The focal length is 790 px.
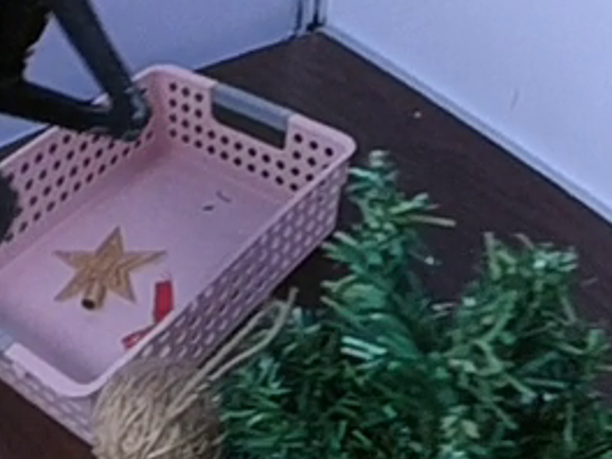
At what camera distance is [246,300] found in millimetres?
550

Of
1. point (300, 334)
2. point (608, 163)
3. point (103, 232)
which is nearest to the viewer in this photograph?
point (300, 334)

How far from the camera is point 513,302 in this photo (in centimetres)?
19.1

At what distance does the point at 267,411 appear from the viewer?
251mm

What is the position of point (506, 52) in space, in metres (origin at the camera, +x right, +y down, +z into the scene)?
(0.191, -0.177, 0.744)

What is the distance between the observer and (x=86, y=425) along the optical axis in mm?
461

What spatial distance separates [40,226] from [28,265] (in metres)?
0.037

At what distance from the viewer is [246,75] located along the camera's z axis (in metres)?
0.830

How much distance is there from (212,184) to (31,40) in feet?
1.300

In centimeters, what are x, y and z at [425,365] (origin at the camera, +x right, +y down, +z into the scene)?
(3.4, 3.8, 22.0)

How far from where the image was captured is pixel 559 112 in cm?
71.7

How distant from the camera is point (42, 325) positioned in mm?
552

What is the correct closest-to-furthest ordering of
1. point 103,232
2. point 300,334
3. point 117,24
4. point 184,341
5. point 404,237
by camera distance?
point 404,237 → point 300,334 → point 184,341 → point 103,232 → point 117,24

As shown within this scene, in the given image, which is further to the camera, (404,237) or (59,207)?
(59,207)

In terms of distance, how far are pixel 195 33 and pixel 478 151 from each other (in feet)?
1.162

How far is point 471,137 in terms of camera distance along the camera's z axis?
0.762 meters

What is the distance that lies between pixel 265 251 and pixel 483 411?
37.1 cm

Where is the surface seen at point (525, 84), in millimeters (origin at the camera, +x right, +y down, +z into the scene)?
(209, -145, 740)

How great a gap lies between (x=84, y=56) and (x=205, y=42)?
0.642 metres

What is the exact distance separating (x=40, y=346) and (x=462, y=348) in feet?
1.386

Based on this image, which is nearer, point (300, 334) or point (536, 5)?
point (300, 334)

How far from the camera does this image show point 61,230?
628mm

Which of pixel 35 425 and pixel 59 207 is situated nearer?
pixel 35 425
